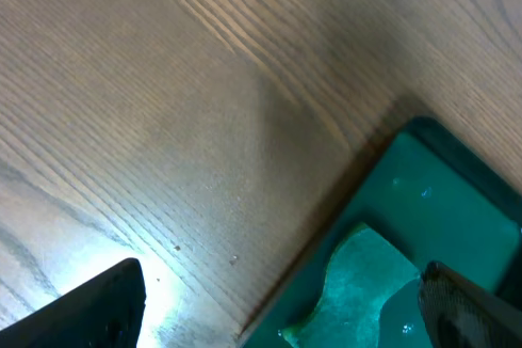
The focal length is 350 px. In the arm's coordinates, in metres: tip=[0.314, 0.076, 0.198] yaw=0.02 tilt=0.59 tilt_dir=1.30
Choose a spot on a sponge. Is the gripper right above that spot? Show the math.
Sponge: pixel (359, 278)
Where the gripper would land: (235, 220)
Error right in the image ≈ 0.100 m
Error up in the image ≈ -0.045 m
Image right, in the arm's axes = (cos(yaw), sin(yaw)) = (cos(0.02), sin(0.02)) = (1.000, 0.020)
Image up, in the arm's axes = (-sin(yaw), cos(yaw)) = (-0.020, 1.000)
Move = error right × image right + error up × image up = 0.100 × (1.000, 0.020) + (-0.045) × (-0.020, 1.000) = (0.101, -0.043) m
Target = tip + move = (0.314, 0.076) + (0.101, -0.043) = (0.415, 0.033) m
Length of the move = √(0.101² + (-0.043)²) = 0.110 m
Lined up (within 0.02 m)? 0.110 ≥ 0.02, so no
